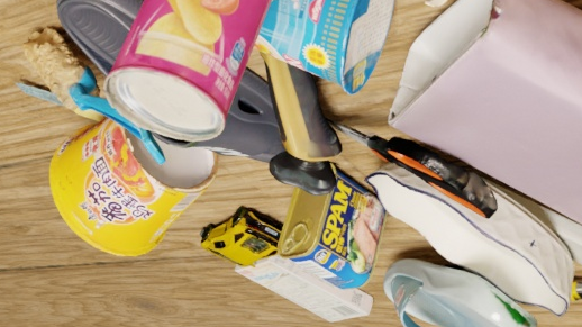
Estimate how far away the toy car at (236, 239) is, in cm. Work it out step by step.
Opposite edges: (200, 235), (280, 235)
Real size across the line of sight ≈ 9.3 cm
Apparent size = 280 - 200 = 80 px
Focal length ≈ 1030 px
Distance from the camera = focal length * real size / apparent size = 1030 * 9.3 / 80 = 119.7 cm
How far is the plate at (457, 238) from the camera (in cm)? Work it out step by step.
Opposite edges: (367, 176), (571, 293)
Real size across the line of sight ≈ 20.8 cm
Apparent size = sqrt((571 - 367)^2 + (293 - 176)^2) = 235 px
Distance from the camera = focal length * real size / apparent size = 1030 * 20.8 / 235 = 91.2 cm
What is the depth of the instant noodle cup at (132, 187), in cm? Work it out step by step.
Opposite edges: (53, 154), (195, 199)
Real size across the line of sight ≈ 14.3 cm
Apparent size = sqrt((195 - 53)^2 + (199 - 154)^2) = 149 px
Distance from the camera = focal length * real size / apparent size = 1030 * 14.3 / 149 = 98.9 cm
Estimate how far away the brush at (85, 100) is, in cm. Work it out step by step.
Opposite edges: (40, 27), (162, 164)
Real size across the line of sight ≈ 15.5 cm
Apparent size = sqrt((162 - 40)^2 + (164 - 27)^2) = 183 px
Distance from the camera = focal length * real size / apparent size = 1030 * 15.5 / 183 = 87.2 cm
